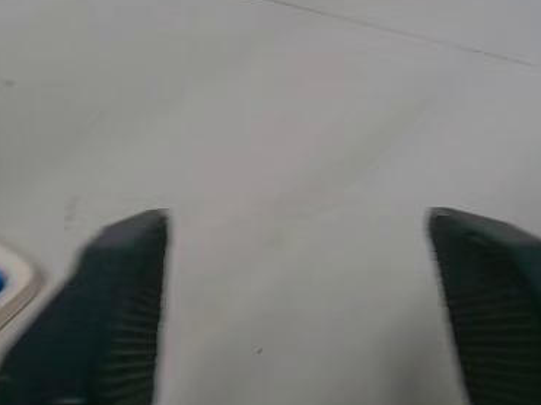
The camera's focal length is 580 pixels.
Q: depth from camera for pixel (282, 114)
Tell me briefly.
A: The distance from the camera to pixel (282, 114) is 23.2 cm.
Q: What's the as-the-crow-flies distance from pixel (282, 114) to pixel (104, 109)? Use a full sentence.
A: A string stretched from pixel (282, 114) to pixel (104, 109) would measure 7.5 cm.
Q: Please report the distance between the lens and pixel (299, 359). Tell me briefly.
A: The z-distance from the camera to pixel (299, 359) is 14.8 cm.
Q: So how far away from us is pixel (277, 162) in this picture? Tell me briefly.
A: Pixel (277, 162) has a depth from the camera of 21.2 cm.
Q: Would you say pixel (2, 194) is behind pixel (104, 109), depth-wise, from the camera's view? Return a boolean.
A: False
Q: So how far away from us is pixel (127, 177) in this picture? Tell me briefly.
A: Pixel (127, 177) has a depth from the camera of 21.0 cm.
